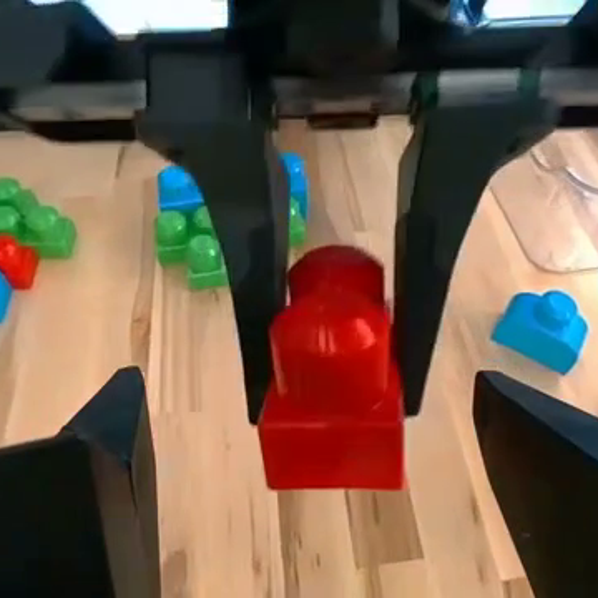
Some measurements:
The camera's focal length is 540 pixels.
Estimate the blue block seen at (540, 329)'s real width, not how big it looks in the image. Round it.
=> Approximately 2 inches.
